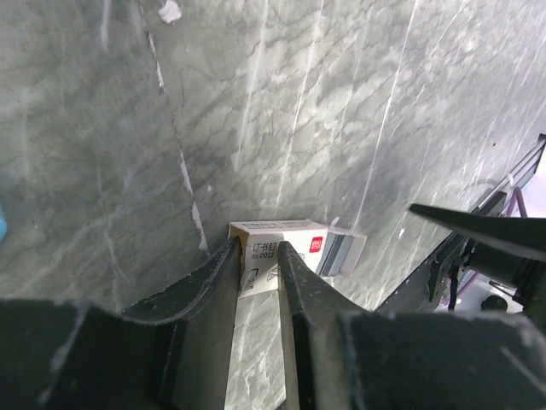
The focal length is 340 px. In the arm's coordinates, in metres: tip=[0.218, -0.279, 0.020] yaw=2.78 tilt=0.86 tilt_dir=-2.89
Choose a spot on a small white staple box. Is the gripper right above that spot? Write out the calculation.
Small white staple box: pixel (294, 235)
Going straight down, the gripper lands at: (258, 246)
Offset right in the picture ≈ 0.017 m
Offset up in the picture ≈ 0.002 m
Picture right, in the arm's axes = (cos(yaw), sin(yaw)) = (cos(2.78), sin(2.78)) = (-0.935, 0.354)
Picture up, in the arm's axes = (-sin(yaw), cos(yaw)) = (-0.354, -0.935)
Move = offset right × picture right + offset up × picture up = 0.017 × (-0.935, 0.354) + 0.002 × (-0.354, -0.935) = (-0.017, 0.004) m
Goal = tip + move = (0.218, -0.279) + (-0.017, 0.004) = (0.201, -0.275) m
Distance to move = √((-0.017)² + 0.004²) = 0.017 m
Lined up (within 0.02 m)? 0.017 < 0.02, so yes
